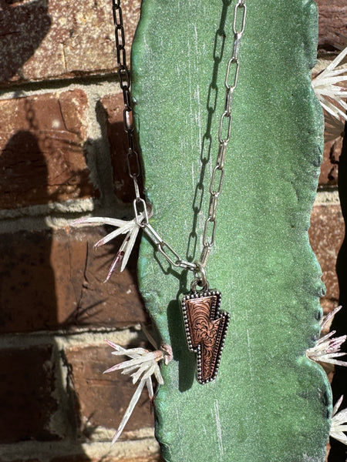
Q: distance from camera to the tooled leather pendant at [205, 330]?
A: It's 36.9 centimetres away.
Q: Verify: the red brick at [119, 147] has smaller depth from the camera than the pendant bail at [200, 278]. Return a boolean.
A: false
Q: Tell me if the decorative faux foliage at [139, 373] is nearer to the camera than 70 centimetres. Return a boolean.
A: true
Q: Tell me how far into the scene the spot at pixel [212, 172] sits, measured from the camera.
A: It's about 38.4 centimetres away.
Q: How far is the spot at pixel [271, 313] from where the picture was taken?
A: Roughly 40.2 centimetres from the viewpoint.
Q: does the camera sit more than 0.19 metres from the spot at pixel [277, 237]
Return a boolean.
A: true
